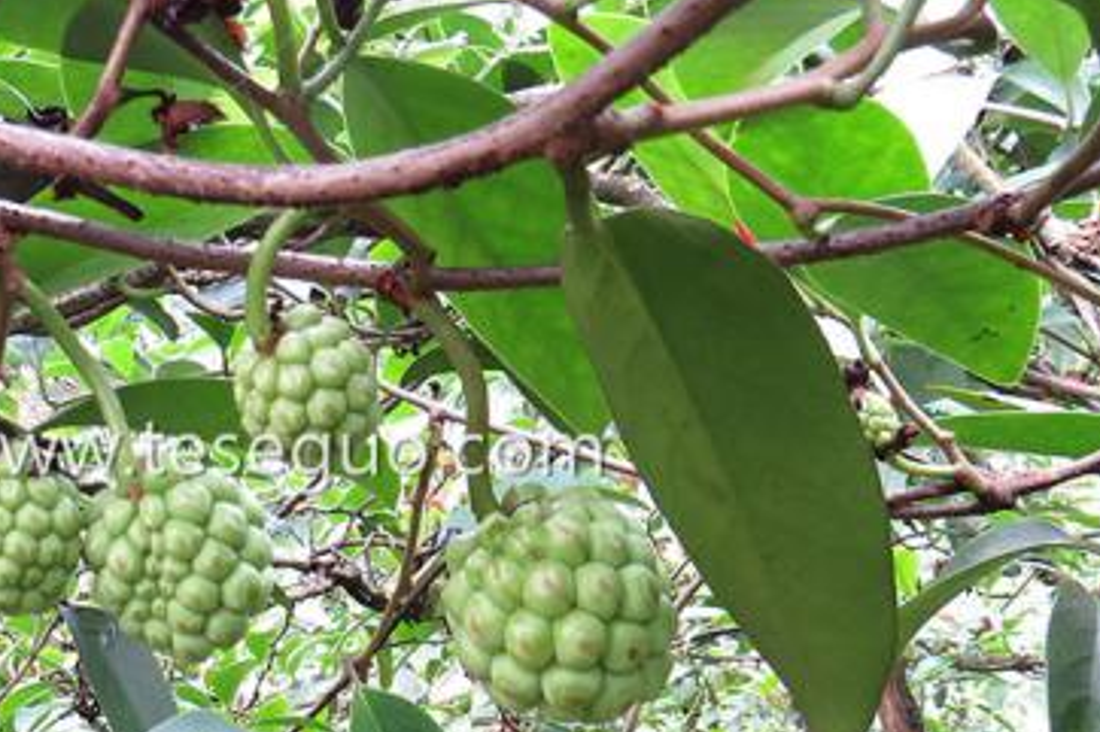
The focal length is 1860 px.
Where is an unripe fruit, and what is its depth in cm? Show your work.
Location: (560, 605)
Opposite edges: (502, 514), (624, 709)
Size in pixels = √((624 - 502)² + (709 - 514)²) = 230 px
Real size ≈ 4.7 cm
Depth = focal length × real size / size in pixels = 1860 × 4.7 / 230 = 38.0 cm
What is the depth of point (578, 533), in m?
0.384
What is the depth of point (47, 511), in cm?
43.6
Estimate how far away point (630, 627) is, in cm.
37.7
